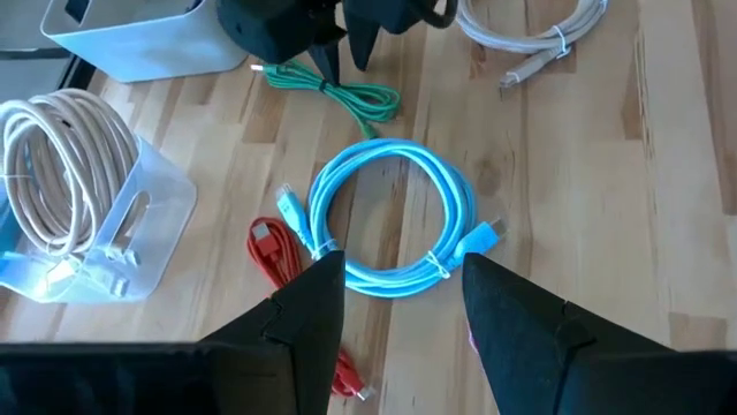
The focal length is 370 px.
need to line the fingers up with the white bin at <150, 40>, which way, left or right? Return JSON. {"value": "left"}
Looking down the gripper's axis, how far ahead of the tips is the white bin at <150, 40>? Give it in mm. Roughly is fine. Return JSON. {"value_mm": 299}
